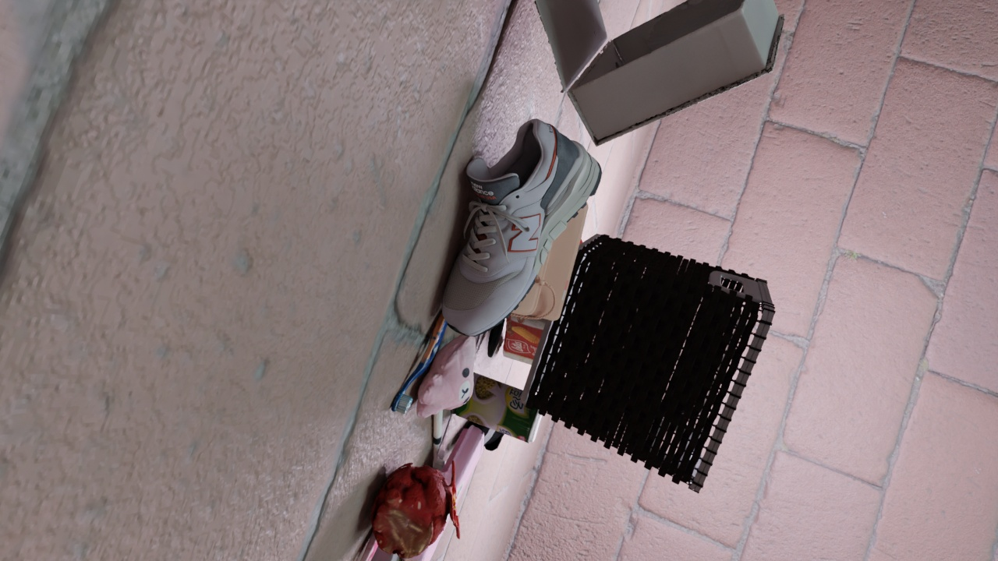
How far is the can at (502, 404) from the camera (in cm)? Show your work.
Edges: (454, 409), (533, 439)
Actual span ≈ 12.0 cm
Span in the image = √((533 − 454)² + (439 − 409)²) = 85 px
Focal length ≈ 720 px
Distance = focal length × actual span ÷ span in the image = 720 × 12.0 ÷ 85 = 101.6 cm
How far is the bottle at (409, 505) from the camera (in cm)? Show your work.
Edges: (409, 463), (409, 558)
Actual span ≈ 10.3 cm
Span in the image = 558 − 463 = 95 px
Distance = focal length × actual span ÷ span in the image = 720 × 10.3 ÷ 95 = 78.1 cm
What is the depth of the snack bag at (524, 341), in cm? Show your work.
Edges: (527, 319), (515, 359)
Actual span ≈ 6.7 cm
Span in the image = √((527 − 515)² + (359 − 319)²) = 42 px
Distance = focal length × actual span ÷ span in the image = 720 × 6.7 ÷ 42 = 114.9 cm
